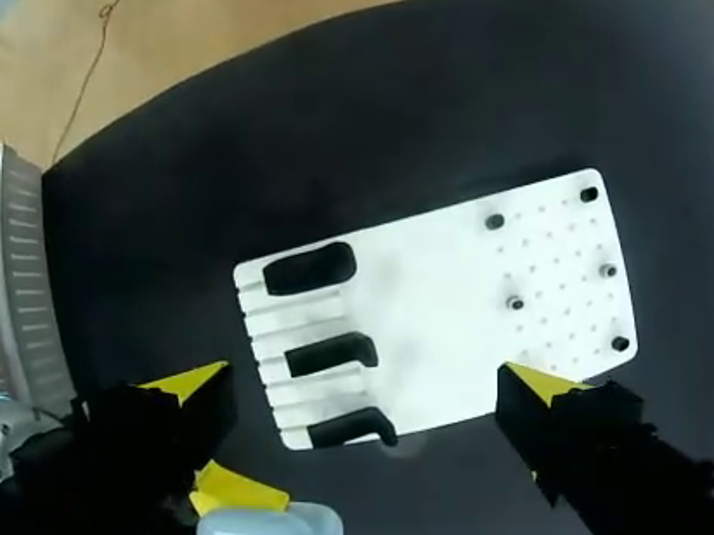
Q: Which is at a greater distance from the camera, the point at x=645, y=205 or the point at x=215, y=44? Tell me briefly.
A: Probably the point at x=215, y=44.
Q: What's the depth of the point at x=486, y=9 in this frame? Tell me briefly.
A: 248 millimeters from the camera.
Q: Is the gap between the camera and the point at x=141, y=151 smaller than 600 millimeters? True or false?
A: true
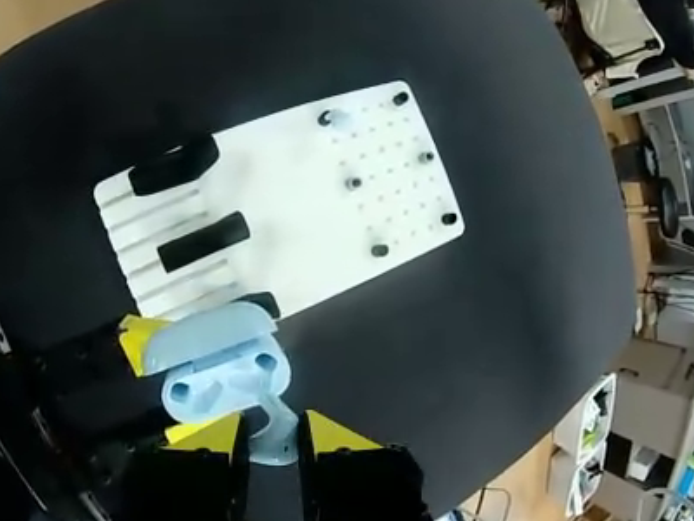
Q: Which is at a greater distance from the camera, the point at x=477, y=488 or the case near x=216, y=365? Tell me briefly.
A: Probably the point at x=477, y=488.
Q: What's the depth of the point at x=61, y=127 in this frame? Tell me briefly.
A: 224 millimeters from the camera.
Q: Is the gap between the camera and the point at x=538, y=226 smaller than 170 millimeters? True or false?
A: false
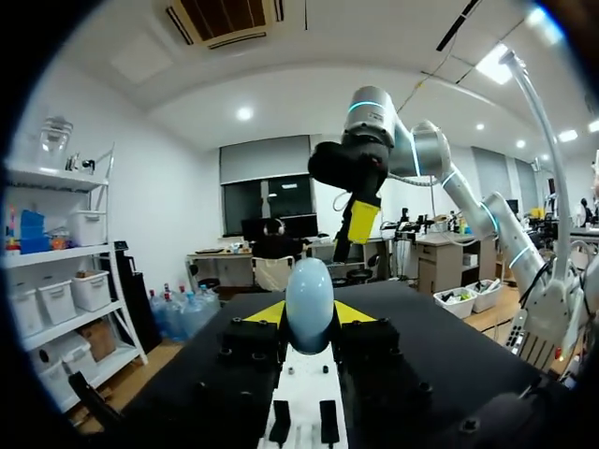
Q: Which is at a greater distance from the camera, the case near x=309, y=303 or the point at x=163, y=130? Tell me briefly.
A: Probably the point at x=163, y=130.
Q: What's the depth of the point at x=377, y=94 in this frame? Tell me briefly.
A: 311 millimeters from the camera.
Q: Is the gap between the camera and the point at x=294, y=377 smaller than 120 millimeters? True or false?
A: false
